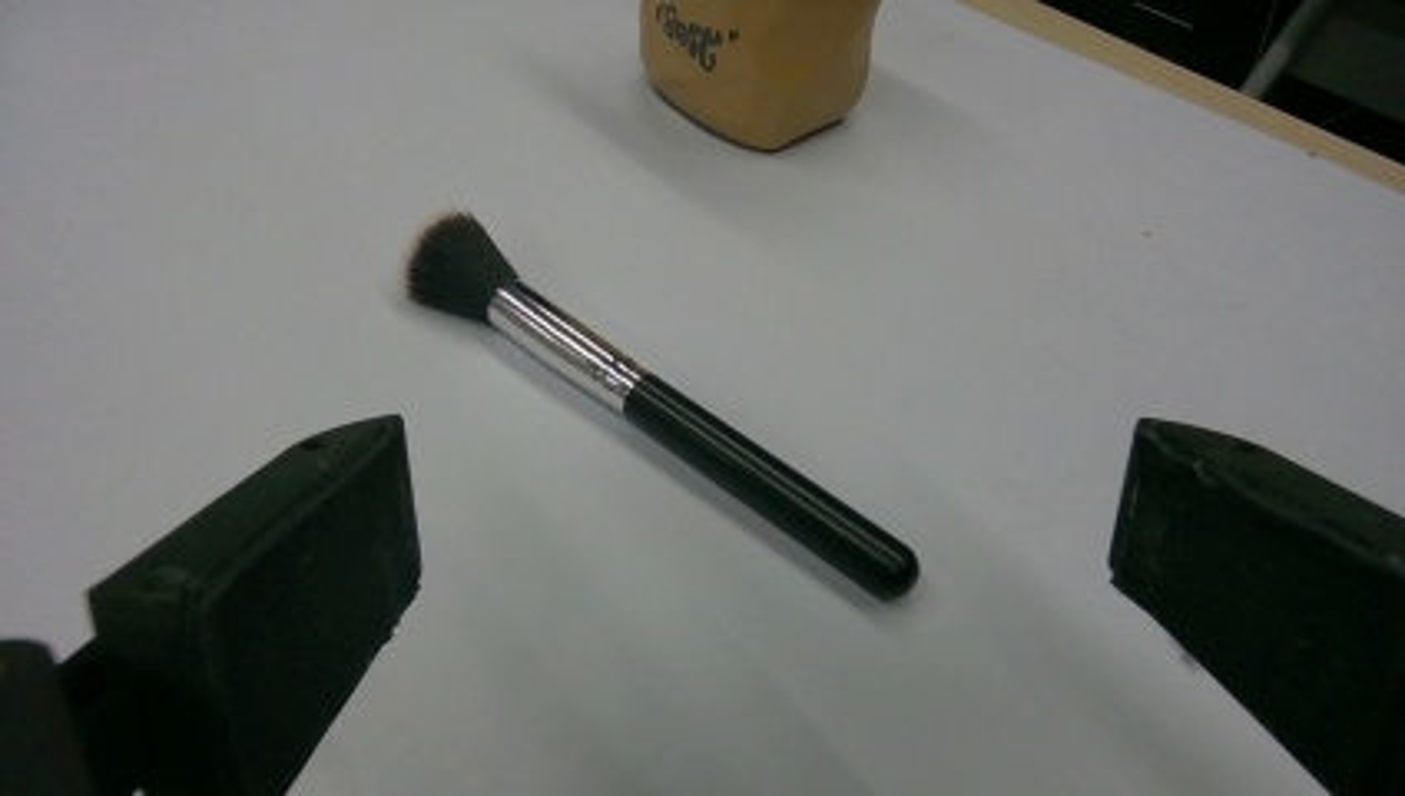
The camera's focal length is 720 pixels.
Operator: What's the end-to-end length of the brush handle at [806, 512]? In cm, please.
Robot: 7.2 cm
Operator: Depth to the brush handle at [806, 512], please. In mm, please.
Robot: 151 mm
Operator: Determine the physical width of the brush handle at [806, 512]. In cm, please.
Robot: 1.1 cm
